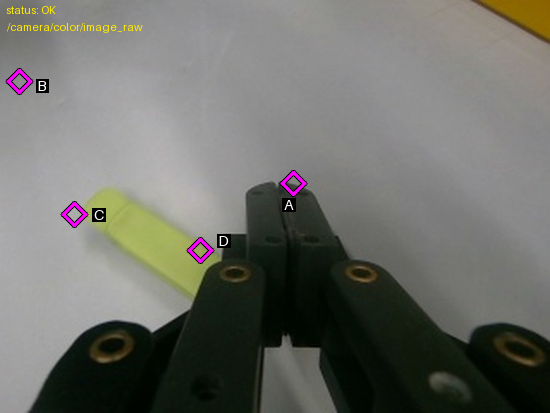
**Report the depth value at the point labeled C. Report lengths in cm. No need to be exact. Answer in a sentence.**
The z-distance from the camera to the point labeled C is 12cm.

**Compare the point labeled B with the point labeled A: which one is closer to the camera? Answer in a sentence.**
Of the point labeled B and the point labeled A, the lower depth value goes to the point labeled A.

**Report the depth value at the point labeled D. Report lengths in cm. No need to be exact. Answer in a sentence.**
The distance from the camera to the point labeled D is 10cm.

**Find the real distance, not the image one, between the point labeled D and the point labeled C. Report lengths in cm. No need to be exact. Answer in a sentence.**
Taking depth into account, the point labeled D and the point labeled C are 6cm apart.

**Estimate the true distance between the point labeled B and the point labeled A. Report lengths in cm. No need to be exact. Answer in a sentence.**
The actual distance between the point labeled B and the point labeled A is close to 13cm.

